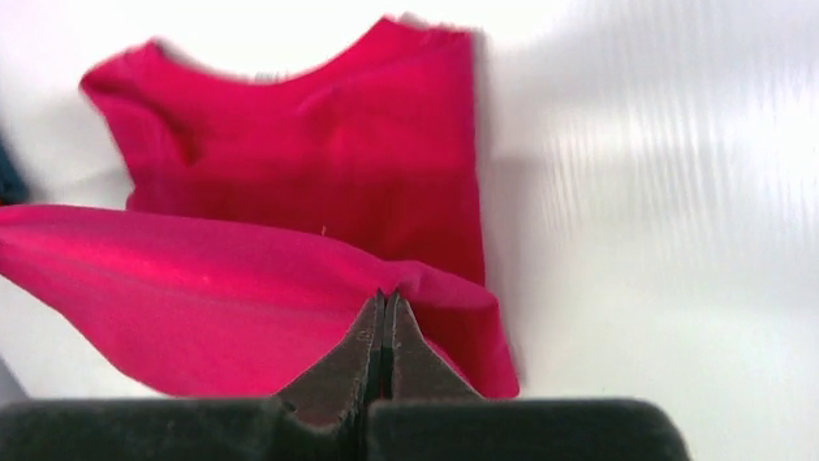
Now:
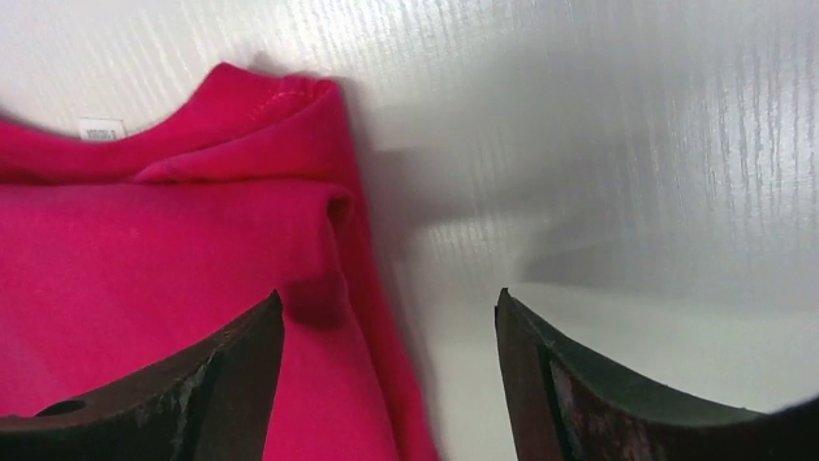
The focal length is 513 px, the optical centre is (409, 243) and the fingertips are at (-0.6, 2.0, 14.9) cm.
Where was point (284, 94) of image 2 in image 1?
[428, 40]
